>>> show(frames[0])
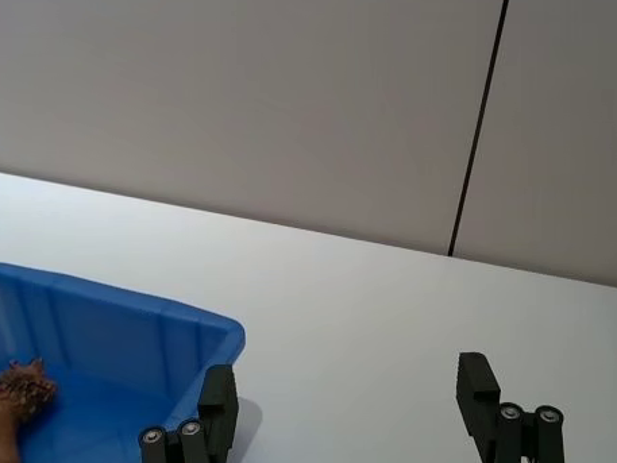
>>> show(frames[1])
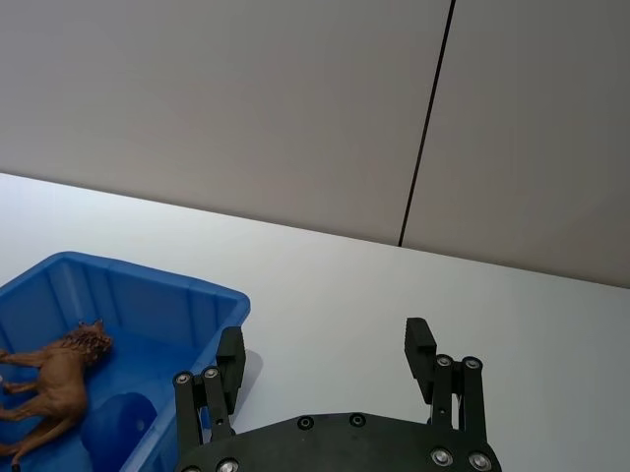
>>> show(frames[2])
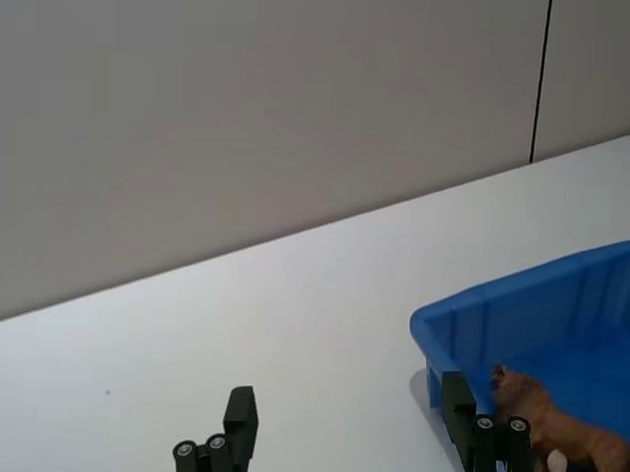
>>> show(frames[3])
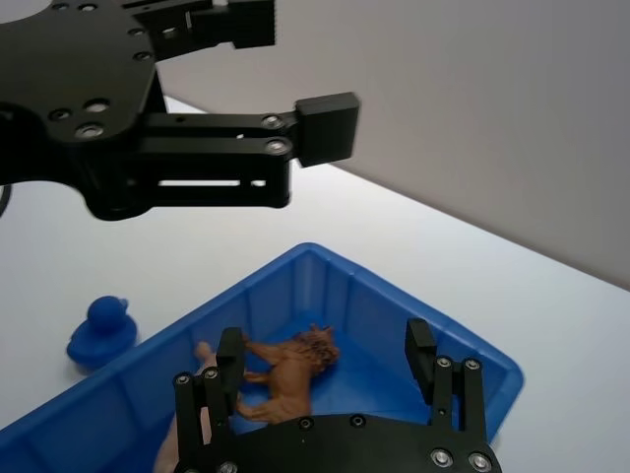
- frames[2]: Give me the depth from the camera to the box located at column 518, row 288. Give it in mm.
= 281
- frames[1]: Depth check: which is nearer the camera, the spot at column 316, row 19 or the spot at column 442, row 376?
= spot at column 442, row 376
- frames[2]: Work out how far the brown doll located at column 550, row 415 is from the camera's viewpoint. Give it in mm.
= 248
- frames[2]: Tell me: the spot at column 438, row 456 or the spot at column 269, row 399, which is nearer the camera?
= spot at column 438, row 456
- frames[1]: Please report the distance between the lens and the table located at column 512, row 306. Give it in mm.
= 422
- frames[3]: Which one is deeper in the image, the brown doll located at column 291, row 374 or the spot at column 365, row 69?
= spot at column 365, row 69
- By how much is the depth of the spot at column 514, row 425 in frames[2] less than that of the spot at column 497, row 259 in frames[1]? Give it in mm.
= 348
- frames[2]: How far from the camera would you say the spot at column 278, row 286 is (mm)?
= 427
